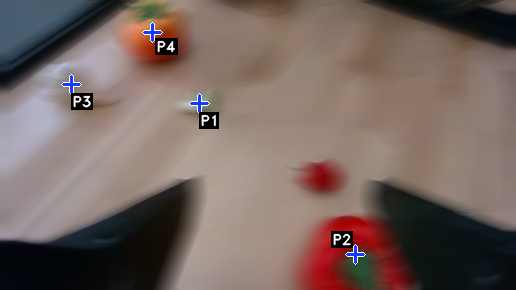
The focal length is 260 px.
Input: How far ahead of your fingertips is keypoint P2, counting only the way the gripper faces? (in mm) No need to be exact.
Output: 51 millimetres
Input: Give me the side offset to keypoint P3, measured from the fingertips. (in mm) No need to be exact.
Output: 228 millimetres to the left
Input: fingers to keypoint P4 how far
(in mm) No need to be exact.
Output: 312 millimetres
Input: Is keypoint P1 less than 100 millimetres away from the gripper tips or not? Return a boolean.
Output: false
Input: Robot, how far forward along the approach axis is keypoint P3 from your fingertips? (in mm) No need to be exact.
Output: 206 millimetres
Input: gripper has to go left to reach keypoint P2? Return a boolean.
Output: false
